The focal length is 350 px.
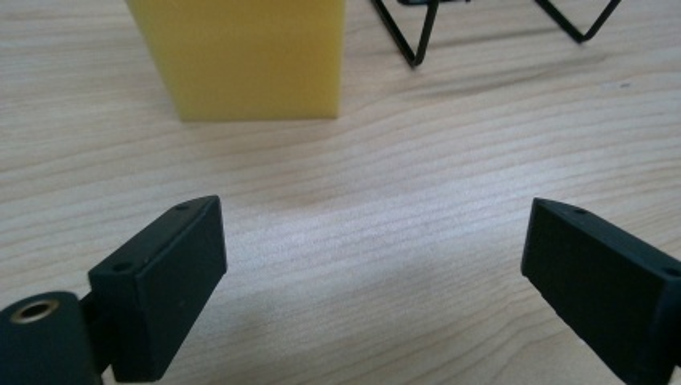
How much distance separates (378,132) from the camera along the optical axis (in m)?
0.156

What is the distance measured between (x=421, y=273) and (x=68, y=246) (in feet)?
0.405

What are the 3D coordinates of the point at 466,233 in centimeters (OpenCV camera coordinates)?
(4.8, 1.5, 13.3)

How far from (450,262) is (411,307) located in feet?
0.074

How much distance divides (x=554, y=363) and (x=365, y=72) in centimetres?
14.4

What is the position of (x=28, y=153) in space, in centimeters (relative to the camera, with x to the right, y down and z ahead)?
(-12.4, -1.6, 13.7)

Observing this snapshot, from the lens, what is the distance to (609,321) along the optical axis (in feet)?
0.218

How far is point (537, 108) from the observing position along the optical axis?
0.171 m

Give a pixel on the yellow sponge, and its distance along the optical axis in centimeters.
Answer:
(244, 55), 12.4 centimeters

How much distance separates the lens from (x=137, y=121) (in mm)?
150

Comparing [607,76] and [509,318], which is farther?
[607,76]

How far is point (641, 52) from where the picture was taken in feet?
0.658

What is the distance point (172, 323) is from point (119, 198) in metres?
0.084

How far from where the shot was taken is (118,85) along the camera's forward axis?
0.523 feet

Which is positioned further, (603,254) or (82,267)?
(82,267)

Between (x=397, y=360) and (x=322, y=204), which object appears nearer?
(x=397, y=360)

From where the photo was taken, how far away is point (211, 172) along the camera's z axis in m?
0.139

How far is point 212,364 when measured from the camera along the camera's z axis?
0.343 feet
